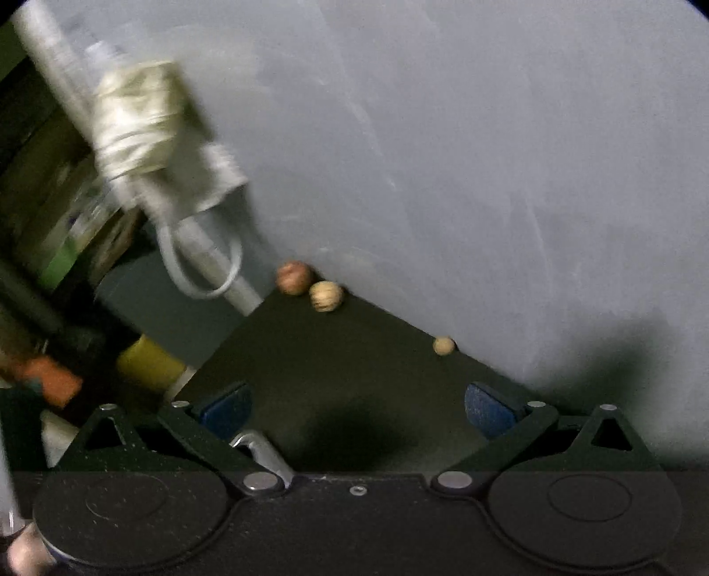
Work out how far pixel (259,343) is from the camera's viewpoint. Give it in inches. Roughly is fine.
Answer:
Measured from the camera, pixel (259,343) is 23 in away.
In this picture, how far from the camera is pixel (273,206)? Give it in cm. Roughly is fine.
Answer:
Relative to the camera, pixel (273,206) sits at a depth of 53 cm.
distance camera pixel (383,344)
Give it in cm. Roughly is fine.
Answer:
In camera coordinates, pixel (383,344) has a depth of 50 cm.
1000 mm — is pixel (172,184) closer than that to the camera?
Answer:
yes
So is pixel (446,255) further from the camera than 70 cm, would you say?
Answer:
no
